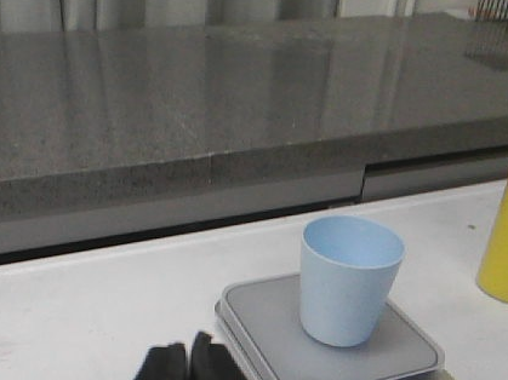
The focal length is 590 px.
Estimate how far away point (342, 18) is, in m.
1.274
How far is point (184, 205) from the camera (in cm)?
67.2
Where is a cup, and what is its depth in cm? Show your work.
Pixel: (350, 254)
Edge pixels: (317, 339), (363, 218)
Size in the image = sqrt((363 - 317)^2 + (339 - 218)^2) = 129 px
Real size ≈ 10.3 cm
Depth = focal length * real size / size in the image = 590 * 10.3 / 129 = 47.1 cm
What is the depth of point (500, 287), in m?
0.578
